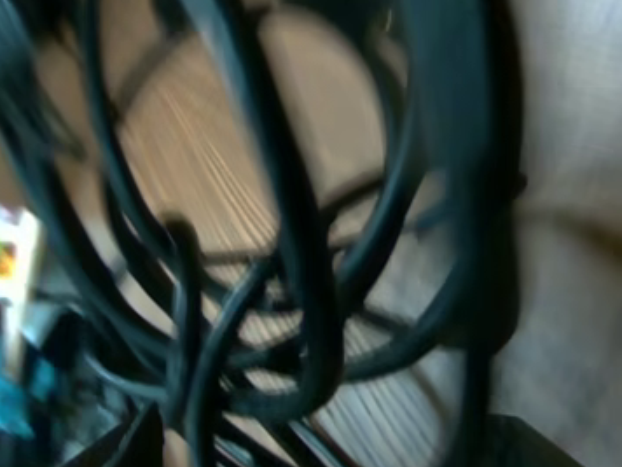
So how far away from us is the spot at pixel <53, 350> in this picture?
It's roughly 224.2 cm from the lens.

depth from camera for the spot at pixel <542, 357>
The camera is 17.4 cm from the spot at pixel <542, 357>.

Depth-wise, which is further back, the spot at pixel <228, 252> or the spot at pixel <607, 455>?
The spot at pixel <228, 252>, by depth.

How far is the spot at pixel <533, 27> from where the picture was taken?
Close to 18.8 cm.

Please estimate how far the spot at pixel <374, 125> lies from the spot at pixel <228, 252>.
About 15.7 cm.

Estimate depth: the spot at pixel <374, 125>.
Maybe 25.6 cm.

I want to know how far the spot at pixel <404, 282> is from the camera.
Approximately 23.0 cm.

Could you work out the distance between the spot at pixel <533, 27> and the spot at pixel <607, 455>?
roughly 13.6 cm

